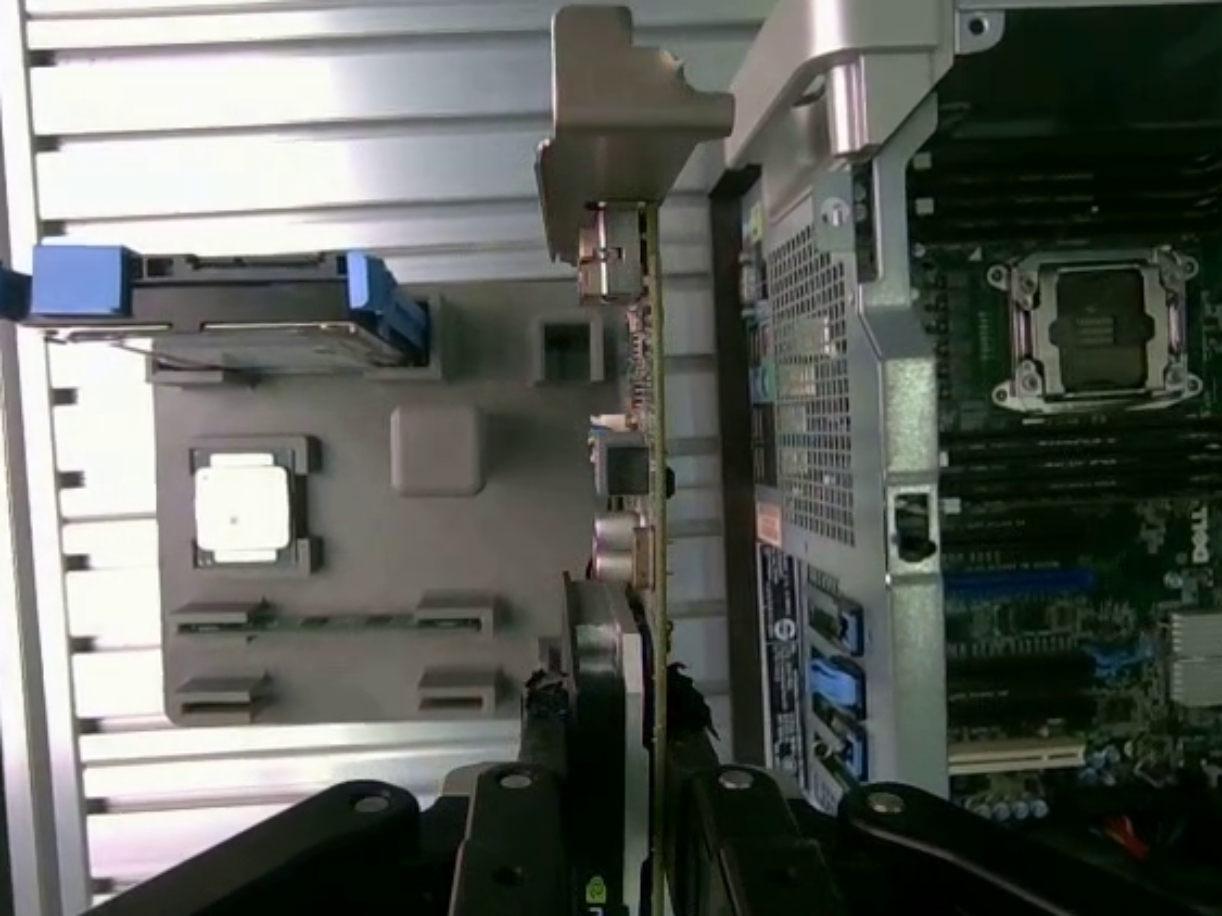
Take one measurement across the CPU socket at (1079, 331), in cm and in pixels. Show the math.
Actual size ≈ 8.4 cm
Endpoints: (1012, 334), (1185, 328)
Size in pixels = √((1185 − 1012)² + (334 − 328)²) = 173 px
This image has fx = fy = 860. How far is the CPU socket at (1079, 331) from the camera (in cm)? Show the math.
Distance = focal length × actual size ÷ size in pixels = 860 × 8.4 ÷ 173 = 41.8 cm
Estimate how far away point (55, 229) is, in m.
0.408
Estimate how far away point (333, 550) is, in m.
0.407
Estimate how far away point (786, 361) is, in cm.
34.3
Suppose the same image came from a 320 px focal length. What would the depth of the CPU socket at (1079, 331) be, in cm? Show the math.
Distance = focal length × actual size ÷ size in pixels = 320 × 8.4 ÷ 173 = 15.5 cm
